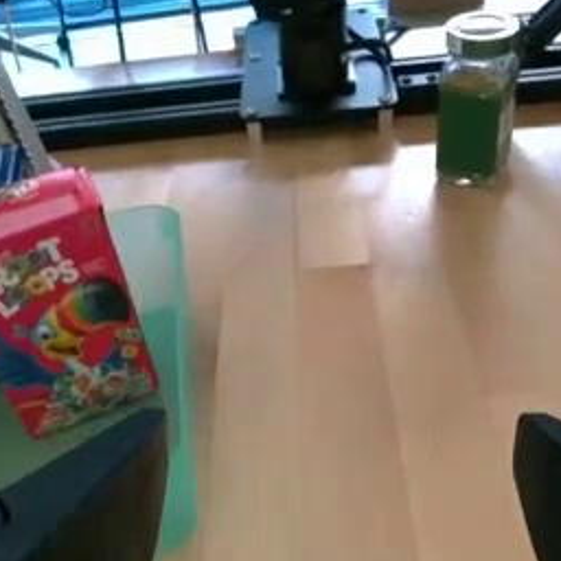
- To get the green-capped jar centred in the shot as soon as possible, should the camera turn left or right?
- right
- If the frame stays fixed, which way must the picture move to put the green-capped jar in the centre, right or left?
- left
